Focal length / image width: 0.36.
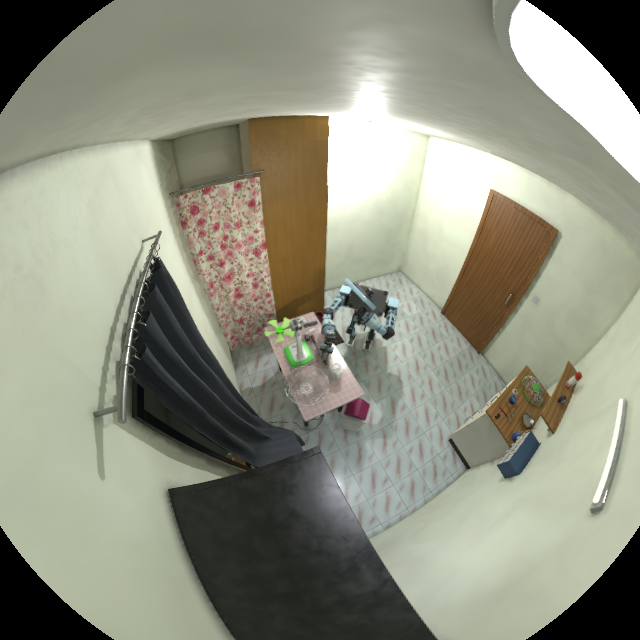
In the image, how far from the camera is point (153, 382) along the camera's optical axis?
46.3 cm

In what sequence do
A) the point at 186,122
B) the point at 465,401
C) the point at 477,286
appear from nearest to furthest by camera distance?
the point at 186,122, the point at 465,401, the point at 477,286

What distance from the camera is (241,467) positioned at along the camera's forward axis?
42.72 inches

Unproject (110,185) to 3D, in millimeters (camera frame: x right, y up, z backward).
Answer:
(-694, 446, -435)

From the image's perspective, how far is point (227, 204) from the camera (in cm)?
154.9

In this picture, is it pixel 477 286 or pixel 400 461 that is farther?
pixel 477 286

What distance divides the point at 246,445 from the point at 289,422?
119.5 centimetres

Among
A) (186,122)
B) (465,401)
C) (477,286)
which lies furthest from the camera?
(477,286)

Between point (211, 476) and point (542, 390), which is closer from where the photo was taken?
point (211, 476)

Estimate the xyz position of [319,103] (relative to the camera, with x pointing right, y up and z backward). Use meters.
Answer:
(-0.002, 0.911, -0.660)

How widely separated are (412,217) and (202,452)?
3.876 metres

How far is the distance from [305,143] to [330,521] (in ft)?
7.061

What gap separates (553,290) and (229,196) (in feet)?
10.771

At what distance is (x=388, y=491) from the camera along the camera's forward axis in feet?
5.619

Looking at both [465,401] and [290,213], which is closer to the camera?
[290,213]

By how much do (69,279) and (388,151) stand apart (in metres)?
3.211

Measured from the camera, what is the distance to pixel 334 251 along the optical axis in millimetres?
3141

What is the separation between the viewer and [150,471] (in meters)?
0.356

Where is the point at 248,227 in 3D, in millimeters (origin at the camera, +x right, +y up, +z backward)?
(-611, 790, -1787)

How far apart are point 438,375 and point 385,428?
40.11 inches

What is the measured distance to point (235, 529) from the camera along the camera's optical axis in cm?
33.8

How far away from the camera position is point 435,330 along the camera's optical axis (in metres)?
3.105

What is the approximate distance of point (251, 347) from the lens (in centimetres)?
287.1
